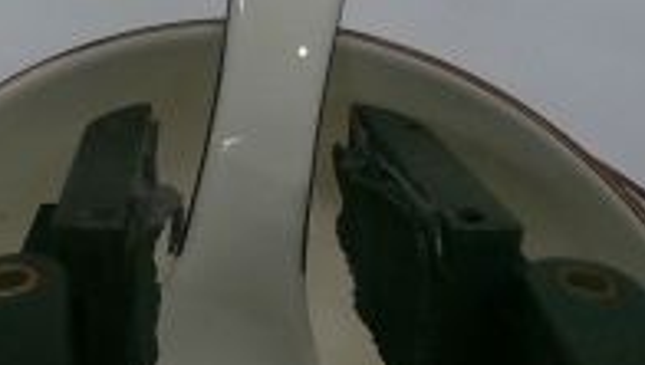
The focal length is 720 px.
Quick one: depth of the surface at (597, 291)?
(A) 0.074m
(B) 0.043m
A
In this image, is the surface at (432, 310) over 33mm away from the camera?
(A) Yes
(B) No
A
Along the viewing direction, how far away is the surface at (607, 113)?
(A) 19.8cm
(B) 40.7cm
A
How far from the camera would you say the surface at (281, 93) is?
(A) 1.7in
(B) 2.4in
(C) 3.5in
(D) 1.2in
C
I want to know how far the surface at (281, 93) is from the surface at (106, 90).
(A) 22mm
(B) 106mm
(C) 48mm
A
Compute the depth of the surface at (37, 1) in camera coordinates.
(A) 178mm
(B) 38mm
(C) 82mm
A
